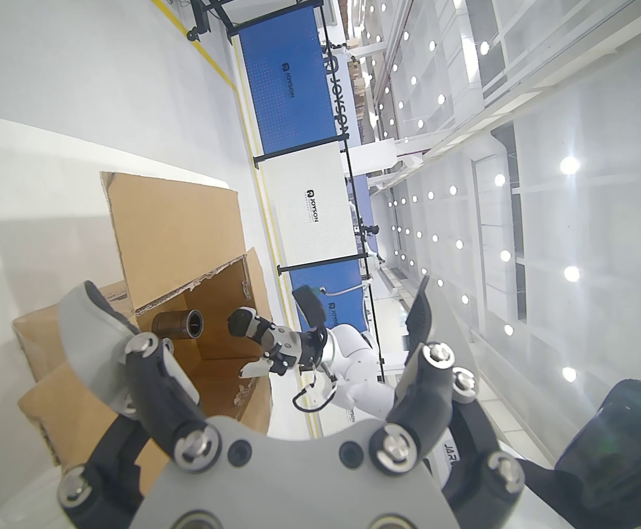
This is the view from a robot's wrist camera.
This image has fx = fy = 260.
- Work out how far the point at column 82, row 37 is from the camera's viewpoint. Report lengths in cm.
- 96.0cm or so.
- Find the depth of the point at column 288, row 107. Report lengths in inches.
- 118.4in, roughly.
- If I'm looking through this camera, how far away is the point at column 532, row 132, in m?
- Roughly 4.270m.
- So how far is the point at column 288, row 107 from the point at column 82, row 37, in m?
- Roughly 2.309m in a straight line.
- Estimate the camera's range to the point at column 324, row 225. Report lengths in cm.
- That's 326.2cm.
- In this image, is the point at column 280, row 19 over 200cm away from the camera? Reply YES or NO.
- YES
